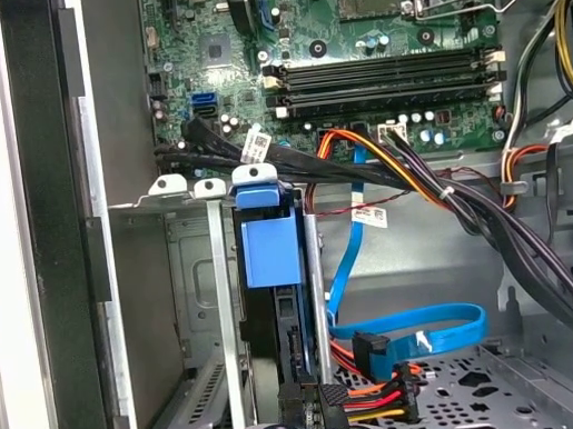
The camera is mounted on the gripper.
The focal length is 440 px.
### Find which of the drive cage at <187, 298> and the disk at <268, 247> lies farther from the camera.
the drive cage

### Less than 800 millimeters from the camera: is that where the motherboard at <374, 30> is? Return a boolean.
true

### Which is farther from the spot the photo was taken from, the spot at pixel <114, 47> or the spot at pixel <432, 21>?
the spot at pixel <432, 21>

### Give me the depth of the spot at pixel <196, 311>.
approx. 326 millimeters

### I'm trying to tell which is farther from the camera, the spot at pixel <140, 116> or the spot at pixel <423, 233>.
the spot at pixel <423, 233>

